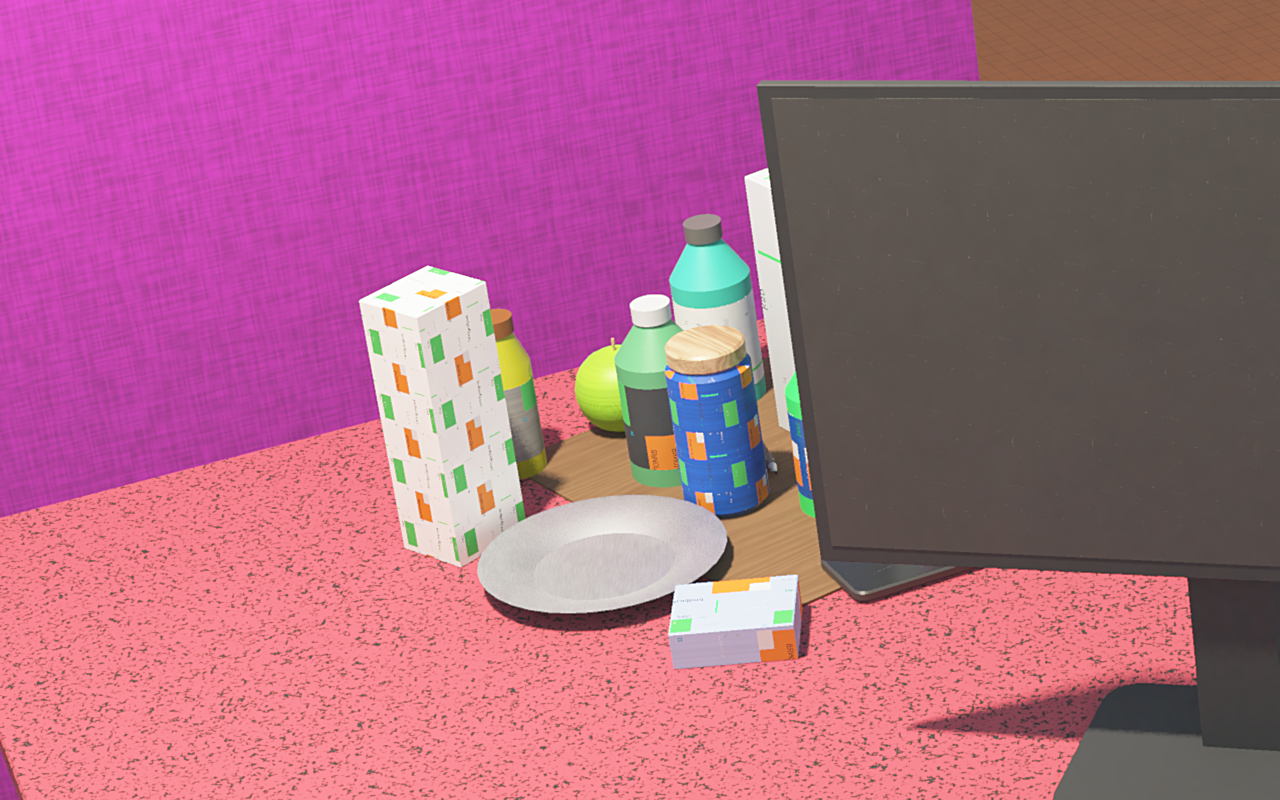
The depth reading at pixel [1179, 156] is 2.47m.
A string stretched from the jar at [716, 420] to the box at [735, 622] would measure 0.22m.
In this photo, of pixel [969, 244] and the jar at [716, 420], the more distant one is the jar at [716, 420].
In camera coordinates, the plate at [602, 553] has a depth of 3.04m.
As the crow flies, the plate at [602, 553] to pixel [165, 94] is 0.62m.
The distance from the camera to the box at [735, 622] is 2.86m.
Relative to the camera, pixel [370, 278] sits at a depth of 3.49m.
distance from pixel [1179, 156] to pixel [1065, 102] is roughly 0.08m
